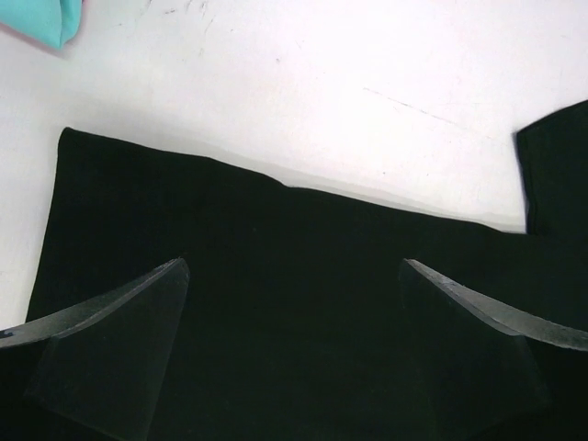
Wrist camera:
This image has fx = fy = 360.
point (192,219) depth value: 22.6 centimeters
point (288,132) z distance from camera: 24.9 centimeters
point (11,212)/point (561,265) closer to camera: point (11,212)
